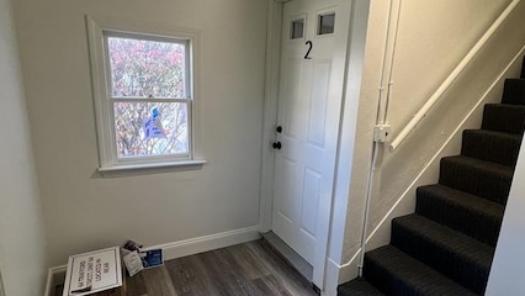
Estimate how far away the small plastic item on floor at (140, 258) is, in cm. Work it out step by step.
Edge pixels: (122, 257), (163, 257)
Actual size ≈ 31.1 cm
Size in the image = 163 - 122 = 41 px
Focal length ≈ 310 px
Distance = focal length * actual size / size in the image = 310 * 31.1 / 41 = 235.1 cm
